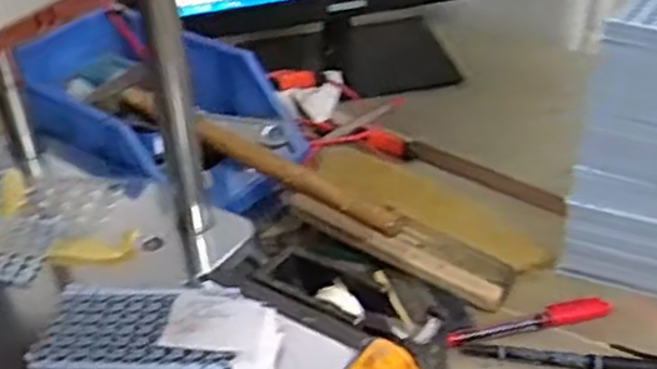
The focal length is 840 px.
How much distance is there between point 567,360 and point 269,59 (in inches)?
21.37

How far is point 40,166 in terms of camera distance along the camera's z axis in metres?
0.68

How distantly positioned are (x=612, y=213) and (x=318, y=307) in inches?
8.90

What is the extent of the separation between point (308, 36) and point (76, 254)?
0.48m

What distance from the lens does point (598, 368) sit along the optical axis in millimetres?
580

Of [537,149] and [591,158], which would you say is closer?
[591,158]

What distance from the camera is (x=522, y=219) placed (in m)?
0.70

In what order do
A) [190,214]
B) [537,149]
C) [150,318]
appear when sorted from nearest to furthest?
[150,318] < [190,214] < [537,149]

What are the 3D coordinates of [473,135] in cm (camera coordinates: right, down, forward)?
(14.6, -4.8, 87.2)

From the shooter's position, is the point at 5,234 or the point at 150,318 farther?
the point at 5,234

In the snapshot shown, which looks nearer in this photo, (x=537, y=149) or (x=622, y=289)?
(x=622, y=289)

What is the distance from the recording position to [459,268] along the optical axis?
63.7cm

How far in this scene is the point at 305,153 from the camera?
28.84 inches

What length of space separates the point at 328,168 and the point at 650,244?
263 millimetres

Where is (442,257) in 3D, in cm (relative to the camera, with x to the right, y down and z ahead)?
(8.6, 5.6, 64.5)

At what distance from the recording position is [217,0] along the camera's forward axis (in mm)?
841

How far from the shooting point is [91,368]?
0.47 metres

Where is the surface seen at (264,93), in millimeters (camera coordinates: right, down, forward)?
(-57, -79, 737)

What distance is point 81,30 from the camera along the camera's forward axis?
822 millimetres

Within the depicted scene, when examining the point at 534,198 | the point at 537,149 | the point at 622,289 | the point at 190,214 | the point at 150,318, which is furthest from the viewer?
the point at 537,149

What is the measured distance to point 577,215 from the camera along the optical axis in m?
0.63

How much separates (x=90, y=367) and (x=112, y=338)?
0.90 inches

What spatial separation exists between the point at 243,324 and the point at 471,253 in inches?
9.47
